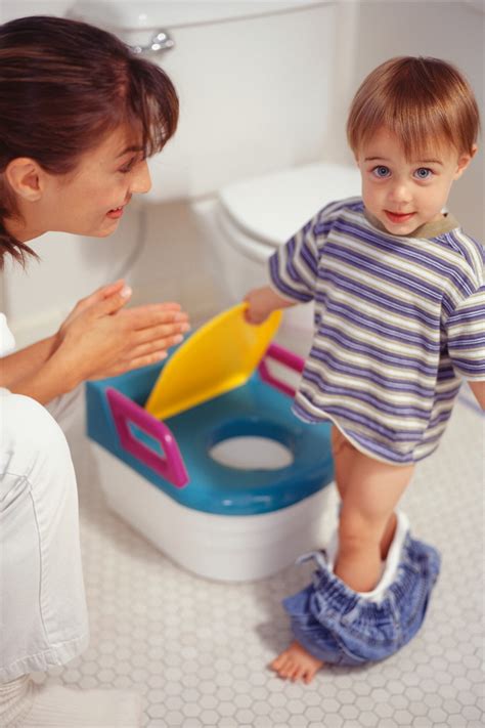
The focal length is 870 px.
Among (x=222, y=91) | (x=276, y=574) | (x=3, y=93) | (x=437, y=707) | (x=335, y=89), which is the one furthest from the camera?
(x=335, y=89)

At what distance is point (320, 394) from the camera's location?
1030mm

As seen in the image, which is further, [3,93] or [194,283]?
[194,283]

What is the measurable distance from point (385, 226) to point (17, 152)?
15.3 inches

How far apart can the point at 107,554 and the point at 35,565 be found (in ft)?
1.57

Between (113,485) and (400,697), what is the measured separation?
0.53 meters

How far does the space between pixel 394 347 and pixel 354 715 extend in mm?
462

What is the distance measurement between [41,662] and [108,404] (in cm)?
44

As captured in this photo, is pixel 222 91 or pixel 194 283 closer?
pixel 222 91

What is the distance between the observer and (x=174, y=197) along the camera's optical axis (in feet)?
5.31

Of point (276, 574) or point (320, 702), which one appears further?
point (276, 574)

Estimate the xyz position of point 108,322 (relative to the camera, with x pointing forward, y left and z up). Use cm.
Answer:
(104, 16, 5)

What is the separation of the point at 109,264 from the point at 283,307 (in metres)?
0.75

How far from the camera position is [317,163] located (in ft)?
5.61

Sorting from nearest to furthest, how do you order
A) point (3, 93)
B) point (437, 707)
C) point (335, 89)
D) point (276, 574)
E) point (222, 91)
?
point (3, 93)
point (437, 707)
point (276, 574)
point (222, 91)
point (335, 89)

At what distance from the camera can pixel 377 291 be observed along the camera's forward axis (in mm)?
958

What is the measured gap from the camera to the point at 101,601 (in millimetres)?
1227

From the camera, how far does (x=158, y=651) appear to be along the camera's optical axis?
1149 millimetres

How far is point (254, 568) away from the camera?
125 centimetres

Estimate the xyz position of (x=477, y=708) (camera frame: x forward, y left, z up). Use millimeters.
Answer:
(1079, -290, -425)

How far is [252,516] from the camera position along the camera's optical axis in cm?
118

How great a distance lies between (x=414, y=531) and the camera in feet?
4.47

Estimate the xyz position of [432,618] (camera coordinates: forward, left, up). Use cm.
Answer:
(121, -26, -35)
